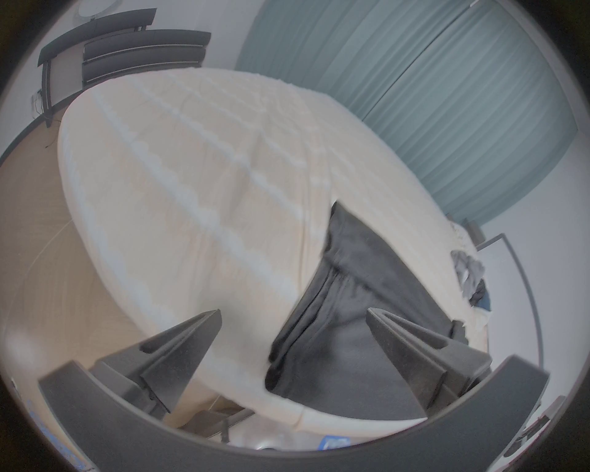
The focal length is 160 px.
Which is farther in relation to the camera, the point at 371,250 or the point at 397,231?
the point at 397,231

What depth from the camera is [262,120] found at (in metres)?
0.239

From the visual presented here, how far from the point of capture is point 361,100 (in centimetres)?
106.8

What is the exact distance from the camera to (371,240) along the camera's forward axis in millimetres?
190

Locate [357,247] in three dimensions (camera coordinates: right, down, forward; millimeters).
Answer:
(71, 13, 169)

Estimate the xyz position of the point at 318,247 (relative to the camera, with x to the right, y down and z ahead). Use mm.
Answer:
(26, 12, 164)

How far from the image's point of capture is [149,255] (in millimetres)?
84

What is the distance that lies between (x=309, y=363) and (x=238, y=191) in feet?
0.517

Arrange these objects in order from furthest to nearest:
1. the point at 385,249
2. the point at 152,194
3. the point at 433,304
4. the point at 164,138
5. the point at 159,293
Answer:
the point at 433,304 → the point at 385,249 → the point at 164,138 → the point at 152,194 → the point at 159,293

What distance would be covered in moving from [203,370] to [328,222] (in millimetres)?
183

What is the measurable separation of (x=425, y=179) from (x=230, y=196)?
1.761 m

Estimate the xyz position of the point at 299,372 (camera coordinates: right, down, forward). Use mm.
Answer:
(4, 93, 88)

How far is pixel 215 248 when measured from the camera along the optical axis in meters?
0.112

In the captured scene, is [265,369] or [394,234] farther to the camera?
[394,234]

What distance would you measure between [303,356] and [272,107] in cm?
42.7

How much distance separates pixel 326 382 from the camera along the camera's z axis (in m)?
0.091

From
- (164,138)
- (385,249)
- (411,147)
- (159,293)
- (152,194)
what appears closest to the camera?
(159,293)

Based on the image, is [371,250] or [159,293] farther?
[371,250]

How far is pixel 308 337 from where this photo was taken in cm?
10.5

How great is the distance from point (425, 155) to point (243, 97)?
1584 millimetres

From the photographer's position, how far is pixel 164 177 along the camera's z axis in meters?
0.113

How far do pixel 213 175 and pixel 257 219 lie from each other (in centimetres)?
6.4

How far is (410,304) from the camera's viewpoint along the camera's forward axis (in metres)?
0.182
